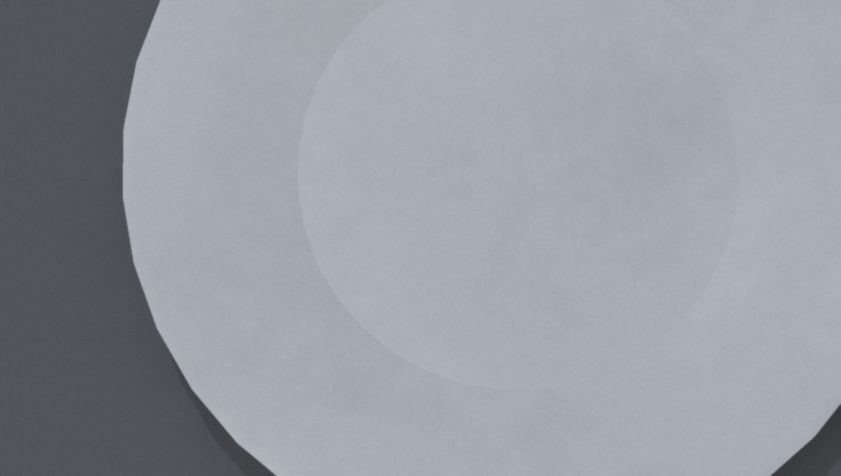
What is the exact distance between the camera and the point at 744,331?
52.5cm

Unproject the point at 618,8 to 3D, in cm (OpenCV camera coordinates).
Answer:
(5.2, -6.0, 54.6)

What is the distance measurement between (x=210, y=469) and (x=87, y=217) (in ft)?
0.241

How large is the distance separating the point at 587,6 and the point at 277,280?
109 mm

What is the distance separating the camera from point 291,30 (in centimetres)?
54.1

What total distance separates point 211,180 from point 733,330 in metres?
0.138

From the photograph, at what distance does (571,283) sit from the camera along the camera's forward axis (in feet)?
1.750

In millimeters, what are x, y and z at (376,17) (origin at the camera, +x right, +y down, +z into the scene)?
(-12, -58, 546)

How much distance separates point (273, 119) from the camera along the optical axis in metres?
0.538

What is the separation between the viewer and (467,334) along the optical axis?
0.531 metres

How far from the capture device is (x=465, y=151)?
540 millimetres

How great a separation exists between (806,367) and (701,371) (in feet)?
0.086

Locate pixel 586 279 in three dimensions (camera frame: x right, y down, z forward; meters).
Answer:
(0.043, 0.011, 0.534)

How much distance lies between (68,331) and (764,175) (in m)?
0.184

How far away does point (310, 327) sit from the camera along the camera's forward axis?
0.527 metres

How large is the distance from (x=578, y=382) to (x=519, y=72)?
0.271 ft

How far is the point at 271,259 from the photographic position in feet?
1.740

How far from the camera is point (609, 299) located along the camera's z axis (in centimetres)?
53.3
